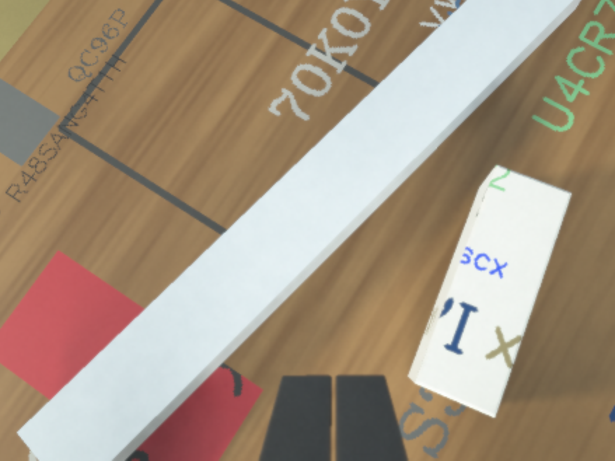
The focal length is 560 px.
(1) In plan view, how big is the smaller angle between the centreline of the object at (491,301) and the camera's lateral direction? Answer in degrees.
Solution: 67
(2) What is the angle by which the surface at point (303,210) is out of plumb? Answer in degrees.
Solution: 90
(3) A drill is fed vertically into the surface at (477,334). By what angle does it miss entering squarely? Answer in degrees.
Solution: 0
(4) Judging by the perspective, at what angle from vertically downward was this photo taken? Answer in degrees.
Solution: 12
